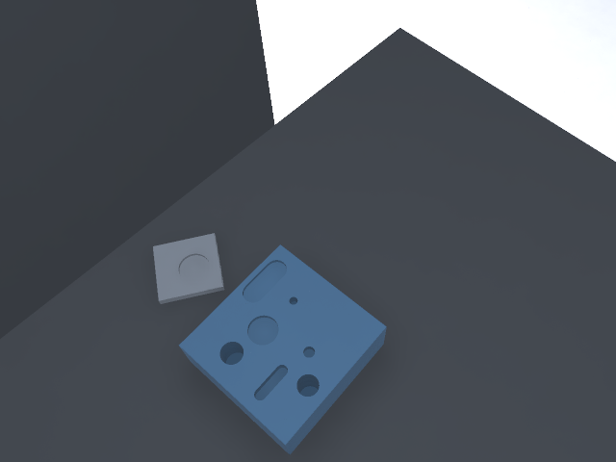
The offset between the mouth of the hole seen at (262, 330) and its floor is 0.5 centimeters.
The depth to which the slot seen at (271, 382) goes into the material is 0.8 centimeters.
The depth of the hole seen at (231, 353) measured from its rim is 2.9 centimeters.
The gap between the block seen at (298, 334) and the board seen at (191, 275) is 2.7 centimeters.
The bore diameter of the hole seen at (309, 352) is 1.0 centimeters.
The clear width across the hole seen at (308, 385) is 1.8 centimeters.
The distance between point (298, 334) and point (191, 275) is 13.8 centimeters.
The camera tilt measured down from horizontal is 60°.
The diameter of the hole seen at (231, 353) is 2.0 centimeters.
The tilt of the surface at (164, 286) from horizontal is 0°.
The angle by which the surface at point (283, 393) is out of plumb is 90°.
